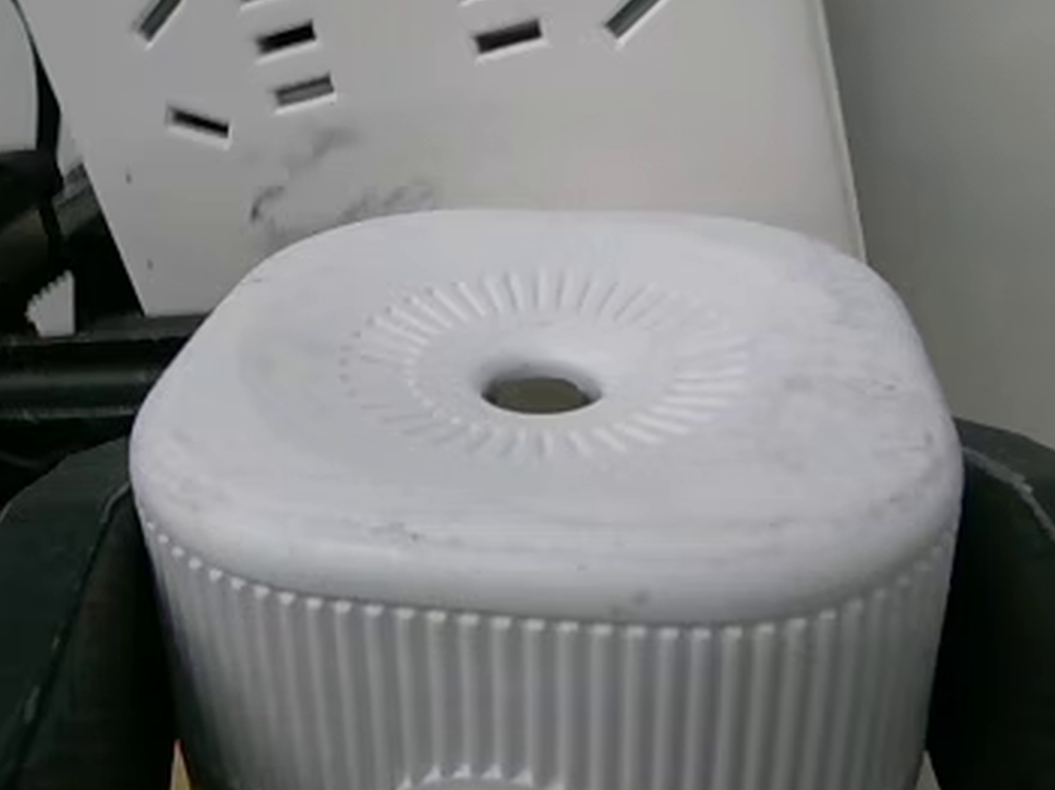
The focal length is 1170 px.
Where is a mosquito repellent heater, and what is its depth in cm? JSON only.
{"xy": [536, 569], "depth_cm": 6.6}
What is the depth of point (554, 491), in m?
0.07
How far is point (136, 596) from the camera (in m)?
0.08
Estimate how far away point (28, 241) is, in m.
0.16
